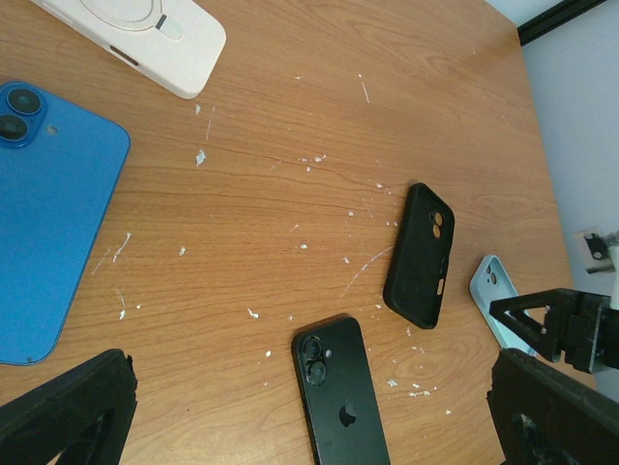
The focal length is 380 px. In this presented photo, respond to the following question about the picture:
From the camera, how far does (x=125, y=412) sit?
9.0 cm

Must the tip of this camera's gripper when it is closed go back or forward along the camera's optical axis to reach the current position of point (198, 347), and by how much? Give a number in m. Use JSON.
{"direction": "forward", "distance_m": 0.155}

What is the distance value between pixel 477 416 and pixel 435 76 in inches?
16.92

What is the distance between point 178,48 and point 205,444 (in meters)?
0.27

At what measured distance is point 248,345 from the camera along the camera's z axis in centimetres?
27.1

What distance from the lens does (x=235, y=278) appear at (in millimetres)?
275

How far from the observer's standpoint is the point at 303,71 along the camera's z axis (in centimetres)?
35.9

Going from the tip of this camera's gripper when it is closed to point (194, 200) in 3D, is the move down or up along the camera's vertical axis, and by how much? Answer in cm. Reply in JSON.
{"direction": "up", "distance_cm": 5.9}

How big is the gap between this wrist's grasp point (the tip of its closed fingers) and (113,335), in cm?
17.2

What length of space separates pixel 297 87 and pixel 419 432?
1.135 feet

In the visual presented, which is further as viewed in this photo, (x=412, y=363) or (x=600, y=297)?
(x=412, y=363)

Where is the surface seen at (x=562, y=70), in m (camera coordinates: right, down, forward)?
(0.502, -0.320, 0.734)

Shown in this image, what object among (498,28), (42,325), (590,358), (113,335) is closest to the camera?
(42,325)

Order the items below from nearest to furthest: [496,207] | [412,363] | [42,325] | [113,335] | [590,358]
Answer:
[42,325] < [113,335] < [590,358] < [412,363] < [496,207]

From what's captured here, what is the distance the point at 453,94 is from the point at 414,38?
0.10 metres

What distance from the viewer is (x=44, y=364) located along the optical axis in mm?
198

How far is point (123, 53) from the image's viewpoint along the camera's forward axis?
24.8cm

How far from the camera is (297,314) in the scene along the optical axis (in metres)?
0.30

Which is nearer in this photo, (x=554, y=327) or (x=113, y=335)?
(x=113, y=335)

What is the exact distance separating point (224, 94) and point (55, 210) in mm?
153

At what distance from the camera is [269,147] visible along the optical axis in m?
0.32

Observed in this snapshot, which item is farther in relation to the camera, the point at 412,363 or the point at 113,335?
the point at 412,363

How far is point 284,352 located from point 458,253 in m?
0.27

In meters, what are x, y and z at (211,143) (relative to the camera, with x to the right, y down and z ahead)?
(-0.071, -0.067, 0.284)

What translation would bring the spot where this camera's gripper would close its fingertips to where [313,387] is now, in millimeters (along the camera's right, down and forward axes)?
(4, 83, 195)

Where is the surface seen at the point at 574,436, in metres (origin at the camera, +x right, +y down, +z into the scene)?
(0.046, 0.035, 0.065)

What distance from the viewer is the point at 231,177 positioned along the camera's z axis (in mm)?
289
